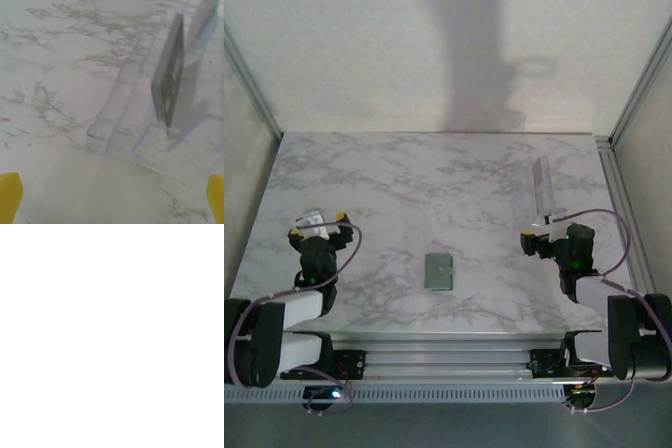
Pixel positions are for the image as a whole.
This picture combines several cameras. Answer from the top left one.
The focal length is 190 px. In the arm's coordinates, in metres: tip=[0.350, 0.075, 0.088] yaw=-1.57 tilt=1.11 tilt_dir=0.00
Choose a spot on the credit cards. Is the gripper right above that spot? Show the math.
Credit cards: pixel (170, 86)
Where the gripper would land: (114, 213)
Offset right in the image ≈ 0.040 m
Offset up in the image ≈ 0.066 m
Image right, in the arm's axes = (cos(yaw), sin(yaw)) = (cos(-1.57), sin(-1.57)) = (0.001, -1.000)
Image up, in the arm's axes = (-sin(yaw), cos(yaw)) = (1.000, 0.001)
Move = offset right × image right + offset up × image up = 0.040 × (0.001, -1.000) + 0.066 × (1.000, 0.001) = (0.066, -0.040) m
Goal = tip + move = (0.350, 0.075) + (0.066, -0.040) = (0.416, 0.035) m
Distance to move = √(0.066² + (-0.040)²) = 0.077 m
Lined up (within 0.02 m)? 0.077 ≥ 0.02, so no
